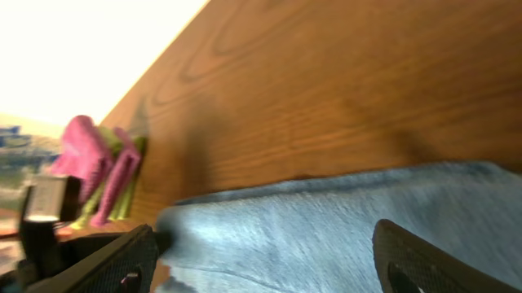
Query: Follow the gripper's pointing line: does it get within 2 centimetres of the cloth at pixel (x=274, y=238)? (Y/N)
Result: N
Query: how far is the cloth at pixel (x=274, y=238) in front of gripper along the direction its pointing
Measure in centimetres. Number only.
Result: 5.7
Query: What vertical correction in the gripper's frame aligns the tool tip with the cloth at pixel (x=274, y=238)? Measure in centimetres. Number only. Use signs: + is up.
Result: -5.4
